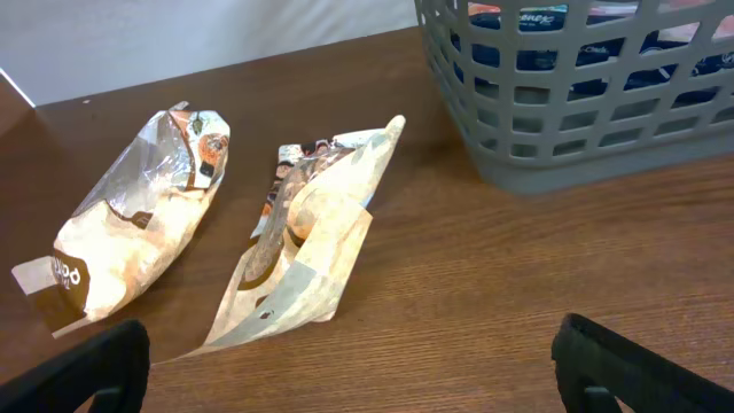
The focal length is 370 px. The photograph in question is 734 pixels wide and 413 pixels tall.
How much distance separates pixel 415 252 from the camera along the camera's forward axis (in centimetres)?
27.3

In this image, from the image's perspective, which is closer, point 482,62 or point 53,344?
point 482,62

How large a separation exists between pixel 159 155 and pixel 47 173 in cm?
27.3

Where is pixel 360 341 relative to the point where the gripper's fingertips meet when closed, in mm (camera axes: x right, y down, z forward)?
(-4, 51, 139)

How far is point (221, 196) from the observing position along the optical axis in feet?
1.186

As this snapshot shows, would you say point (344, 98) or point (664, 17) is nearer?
point (664, 17)

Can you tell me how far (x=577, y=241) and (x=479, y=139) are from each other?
97 millimetres

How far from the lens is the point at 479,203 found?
0.962 ft

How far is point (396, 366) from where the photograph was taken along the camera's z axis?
22.0cm

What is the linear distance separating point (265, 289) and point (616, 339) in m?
0.195

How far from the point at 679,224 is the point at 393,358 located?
0.694ft

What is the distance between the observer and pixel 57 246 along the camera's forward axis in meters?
0.272

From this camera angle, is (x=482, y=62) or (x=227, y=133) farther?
(x=227, y=133)

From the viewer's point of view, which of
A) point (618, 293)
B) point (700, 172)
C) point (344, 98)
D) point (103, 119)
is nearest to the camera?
point (618, 293)

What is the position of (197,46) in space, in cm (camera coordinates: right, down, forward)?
(-25.9, -24.5, 56.3)

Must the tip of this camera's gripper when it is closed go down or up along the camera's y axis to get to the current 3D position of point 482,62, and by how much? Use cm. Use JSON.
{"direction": "up", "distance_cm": 12.0}

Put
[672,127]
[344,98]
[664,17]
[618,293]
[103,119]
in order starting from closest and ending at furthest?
[664,17]
[618,293]
[672,127]
[344,98]
[103,119]

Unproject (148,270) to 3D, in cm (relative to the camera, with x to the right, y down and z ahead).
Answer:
(-16.8, 4.8, 28.3)

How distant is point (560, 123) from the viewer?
8.84 inches

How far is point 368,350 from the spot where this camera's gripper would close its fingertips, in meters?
0.145

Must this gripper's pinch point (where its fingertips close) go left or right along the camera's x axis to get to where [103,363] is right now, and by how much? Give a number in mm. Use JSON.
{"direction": "left", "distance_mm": 45}

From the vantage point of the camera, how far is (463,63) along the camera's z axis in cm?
22.9

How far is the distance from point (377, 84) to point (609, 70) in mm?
293

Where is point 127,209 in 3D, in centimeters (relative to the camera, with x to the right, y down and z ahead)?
(-19.4, 0.1, 29.8)

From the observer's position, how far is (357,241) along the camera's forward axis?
0.737 feet

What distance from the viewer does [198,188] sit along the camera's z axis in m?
0.311

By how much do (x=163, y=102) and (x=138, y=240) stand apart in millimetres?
329
